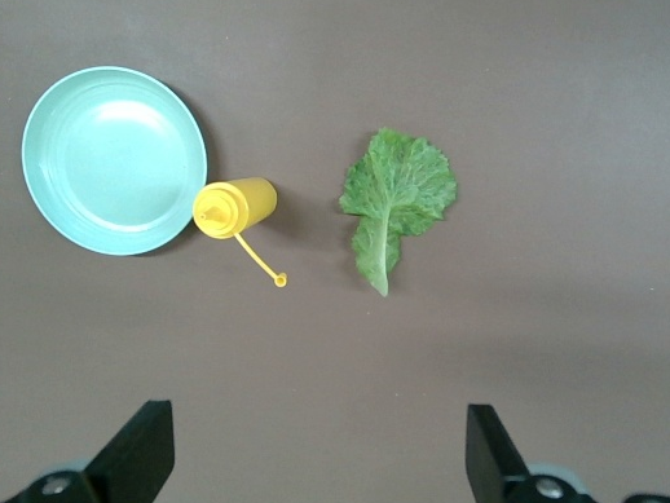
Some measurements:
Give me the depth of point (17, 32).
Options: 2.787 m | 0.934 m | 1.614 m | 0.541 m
0.541 m

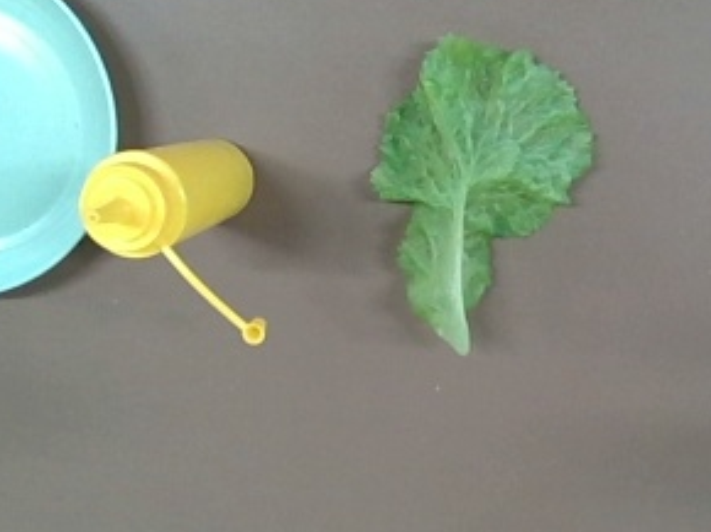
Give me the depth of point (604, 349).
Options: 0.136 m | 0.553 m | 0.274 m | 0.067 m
0.553 m

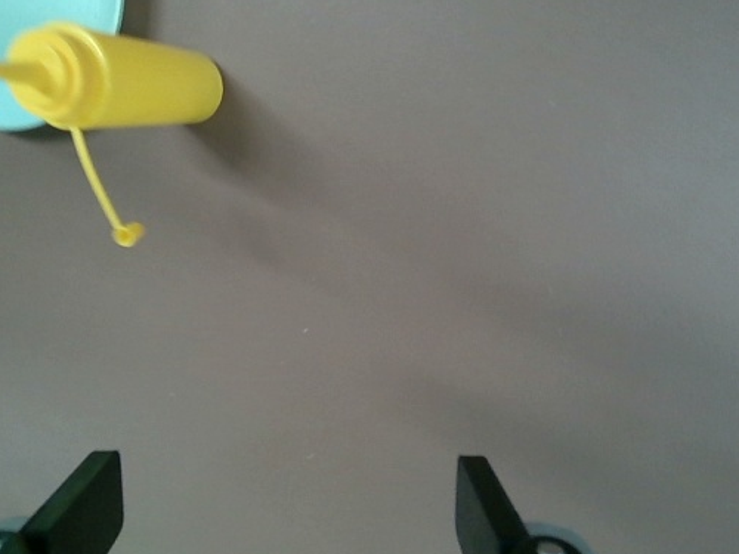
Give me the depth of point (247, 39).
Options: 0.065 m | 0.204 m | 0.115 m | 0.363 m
0.363 m

